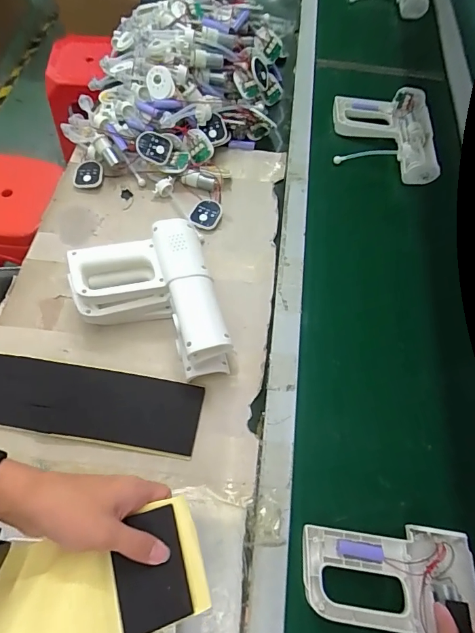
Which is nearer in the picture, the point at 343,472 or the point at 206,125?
the point at 343,472

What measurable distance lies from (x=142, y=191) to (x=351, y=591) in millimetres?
662

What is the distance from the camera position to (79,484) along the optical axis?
331mm

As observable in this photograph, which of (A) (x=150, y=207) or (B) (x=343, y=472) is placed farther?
(A) (x=150, y=207)

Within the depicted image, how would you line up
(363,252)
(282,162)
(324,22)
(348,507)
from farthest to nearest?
(324,22) → (282,162) → (363,252) → (348,507)

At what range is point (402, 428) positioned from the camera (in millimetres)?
549

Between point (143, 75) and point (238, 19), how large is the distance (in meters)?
0.210

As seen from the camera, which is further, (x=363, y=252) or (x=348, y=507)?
(x=363, y=252)

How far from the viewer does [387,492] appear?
506 mm

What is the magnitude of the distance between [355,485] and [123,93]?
81.4 centimetres

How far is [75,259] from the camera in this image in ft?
1.809

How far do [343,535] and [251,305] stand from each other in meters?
0.319

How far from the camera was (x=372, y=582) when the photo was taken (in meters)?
0.435

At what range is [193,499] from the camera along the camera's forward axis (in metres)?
0.484

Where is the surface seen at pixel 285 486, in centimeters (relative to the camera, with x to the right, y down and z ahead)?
(6.0, 21.2, 49.6)

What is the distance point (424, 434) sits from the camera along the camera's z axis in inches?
21.17

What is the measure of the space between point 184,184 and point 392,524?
0.612 meters

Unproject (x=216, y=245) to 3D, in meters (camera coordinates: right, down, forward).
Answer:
(-0.036, -0.118, 0.662)

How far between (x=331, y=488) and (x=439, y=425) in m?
0.170

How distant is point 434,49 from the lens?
0.964 m

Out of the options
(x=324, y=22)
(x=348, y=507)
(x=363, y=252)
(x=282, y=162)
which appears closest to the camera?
(x=348, y=507)

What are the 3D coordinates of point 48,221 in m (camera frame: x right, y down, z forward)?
(-0.329, -0.166, 0.692)

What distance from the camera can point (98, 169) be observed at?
2.383 feet
